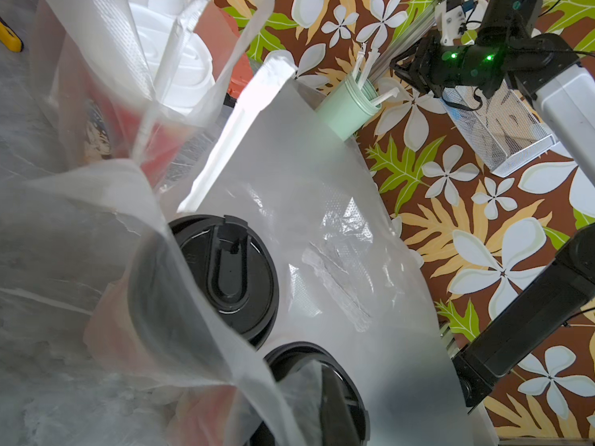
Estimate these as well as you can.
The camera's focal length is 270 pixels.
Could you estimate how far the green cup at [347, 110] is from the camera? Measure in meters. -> I'd say 0.597 meters.
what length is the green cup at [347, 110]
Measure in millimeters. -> Roughly 146 millimeters.
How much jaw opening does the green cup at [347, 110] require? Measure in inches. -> Looks like 3.8 inches.
